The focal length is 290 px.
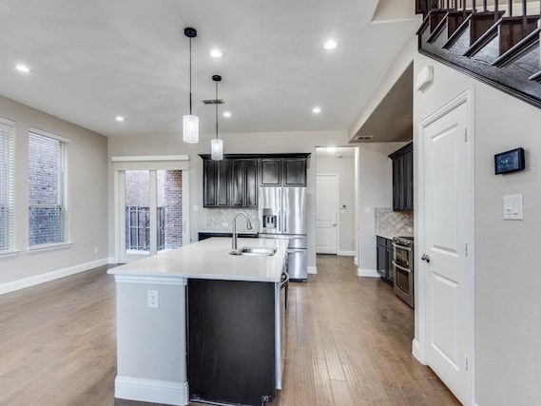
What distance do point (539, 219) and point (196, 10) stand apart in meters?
2.57

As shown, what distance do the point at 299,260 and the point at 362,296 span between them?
1.24 metres

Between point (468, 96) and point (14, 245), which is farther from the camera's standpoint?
point (14, 245)

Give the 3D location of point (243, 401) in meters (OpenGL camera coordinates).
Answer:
(-0.18, -1.30, -1.88)

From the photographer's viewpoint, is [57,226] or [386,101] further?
[57,226]

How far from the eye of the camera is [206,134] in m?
6.08

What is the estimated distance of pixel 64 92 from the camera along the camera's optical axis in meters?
3.90

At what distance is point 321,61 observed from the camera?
10.2ft

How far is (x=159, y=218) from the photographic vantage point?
6.25 m

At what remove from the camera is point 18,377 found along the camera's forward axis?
2132 mm

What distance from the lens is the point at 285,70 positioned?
3.32 meters

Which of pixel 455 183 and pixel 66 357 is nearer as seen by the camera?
pixel 455 183

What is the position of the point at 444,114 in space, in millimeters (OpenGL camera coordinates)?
(1259, 642, -2152)

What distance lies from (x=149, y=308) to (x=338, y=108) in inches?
155

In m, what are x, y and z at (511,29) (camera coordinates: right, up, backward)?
(1.25, 0.90, -1.56)

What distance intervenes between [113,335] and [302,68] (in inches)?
137

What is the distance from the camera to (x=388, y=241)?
15.9 feet

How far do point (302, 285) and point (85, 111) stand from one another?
4674 millimetres

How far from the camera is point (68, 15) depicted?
229cm

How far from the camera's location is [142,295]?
1.94 metres

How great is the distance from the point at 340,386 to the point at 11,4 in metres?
3.85

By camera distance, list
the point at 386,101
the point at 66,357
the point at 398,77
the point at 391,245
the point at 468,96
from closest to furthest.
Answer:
the point at 468,96, the point at 66,357, the point at 398,77, the point at 386,101, the point at 391,245

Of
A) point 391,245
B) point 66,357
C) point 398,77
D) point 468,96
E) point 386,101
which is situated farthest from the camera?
point 391,245
